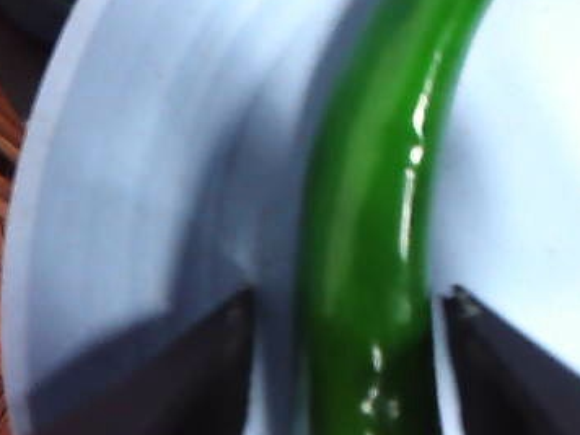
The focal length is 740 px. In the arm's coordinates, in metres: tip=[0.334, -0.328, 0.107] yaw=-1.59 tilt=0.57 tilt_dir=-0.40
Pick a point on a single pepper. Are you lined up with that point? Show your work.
Single pepper: at (382, 193)
Going straight down, the gripper lands at: (352, 311)
Offset right in the picture ≈ 0.002 m
Offset up in the picture ≈ 0.019 m
Picture right, in the arm's axes = (cos(yaw), sin(yaw)) = (cos(-1.59), sin(-1.59)) = (-0.019, -1.000)
Picture up, in the arm's axes = (-sin(yaw), cos(yaw)) = (1.000, -0.019)
Move = offset right · picture right + offset up · picture up = 0.002 · (-0.019, -1.000) + 0.019 · (1.000, -0.019) = (0.019, -0.002) m
Goal = tip + move = (0.334, -0.328) + (0.019, -0.002) = (0.353, -0.330) m
Distance to move = √(0.019² + (-0.002)²) = 0.019 m
Lined up (within 0.02 m)? 0.019 < 0.02, so yes
